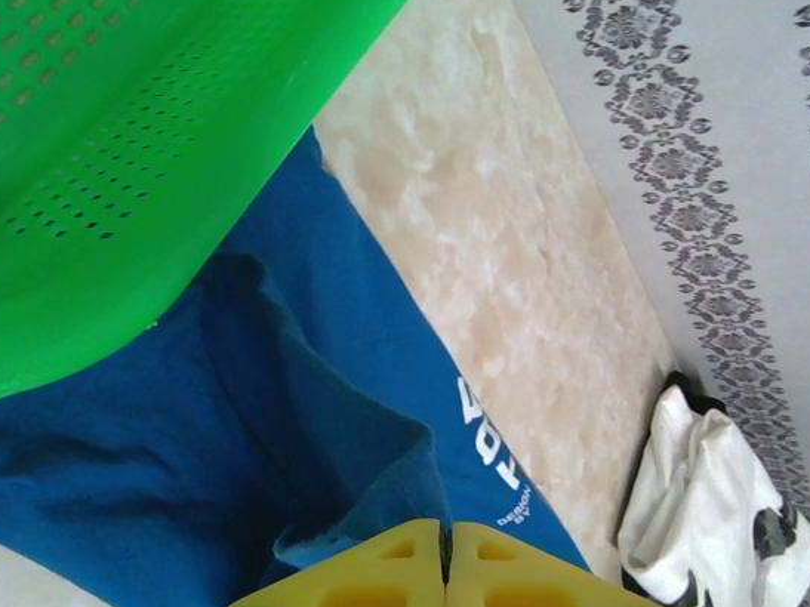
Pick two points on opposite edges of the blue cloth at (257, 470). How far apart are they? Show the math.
Physical size ~ 21.1 cm
Edges: (79, 584), (445, 351)
Apparent size = sqrt((445 - 79)**2 + (584 - 351)**2) = 434 px
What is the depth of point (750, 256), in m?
0.518
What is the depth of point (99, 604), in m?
0.218
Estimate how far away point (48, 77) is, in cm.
20.0
